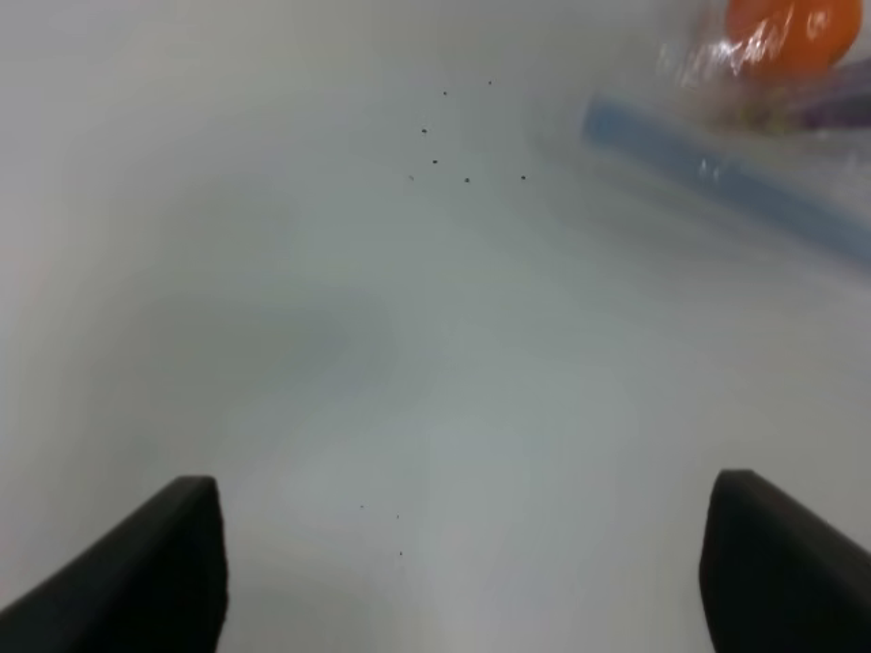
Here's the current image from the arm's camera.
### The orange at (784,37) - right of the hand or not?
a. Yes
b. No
a. Yes

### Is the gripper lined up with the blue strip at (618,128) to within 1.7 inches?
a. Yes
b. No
b. No

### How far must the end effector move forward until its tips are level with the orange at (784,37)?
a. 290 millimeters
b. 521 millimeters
a. 290 millimeters

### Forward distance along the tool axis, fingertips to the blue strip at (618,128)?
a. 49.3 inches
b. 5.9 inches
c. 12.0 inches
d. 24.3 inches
c. 12.0 inches

